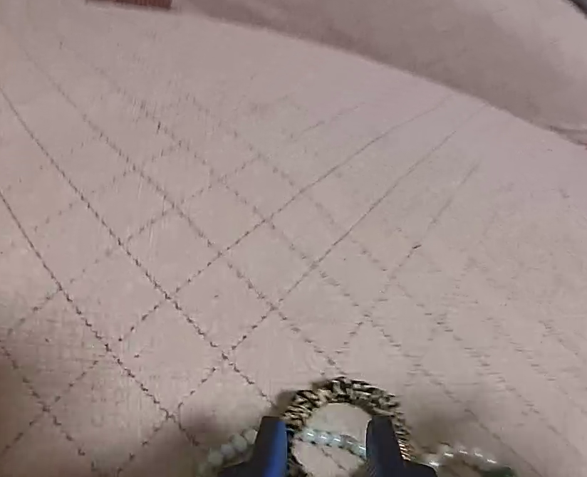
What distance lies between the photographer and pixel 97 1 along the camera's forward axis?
0.364 meters

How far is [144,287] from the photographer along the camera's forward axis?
17.7cm

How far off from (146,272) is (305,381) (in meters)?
0.083

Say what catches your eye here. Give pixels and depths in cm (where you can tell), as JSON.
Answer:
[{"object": "pale green bead strand", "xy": [331, 437]}, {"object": "pink quilted bed", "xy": [260, 196], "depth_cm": 23.6}]

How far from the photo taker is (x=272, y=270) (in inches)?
8.09

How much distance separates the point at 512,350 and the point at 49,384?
235 mm

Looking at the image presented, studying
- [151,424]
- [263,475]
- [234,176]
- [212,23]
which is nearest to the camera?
[263,475]

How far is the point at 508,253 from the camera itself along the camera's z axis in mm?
284

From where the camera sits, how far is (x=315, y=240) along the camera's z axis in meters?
0.227

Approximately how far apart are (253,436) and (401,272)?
0.125 m

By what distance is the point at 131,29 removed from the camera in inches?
13.02

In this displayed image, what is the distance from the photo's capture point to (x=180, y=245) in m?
0.198

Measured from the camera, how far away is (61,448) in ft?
0.406

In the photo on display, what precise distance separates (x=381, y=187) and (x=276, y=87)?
0.118m

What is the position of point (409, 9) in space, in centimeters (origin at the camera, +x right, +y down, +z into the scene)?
(12.1, -26.2, 43.3)

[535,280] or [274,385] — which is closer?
[274,385]

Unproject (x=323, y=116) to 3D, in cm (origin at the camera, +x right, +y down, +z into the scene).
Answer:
(2.0, -9.1, 31.6)

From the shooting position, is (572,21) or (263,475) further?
(572,21)
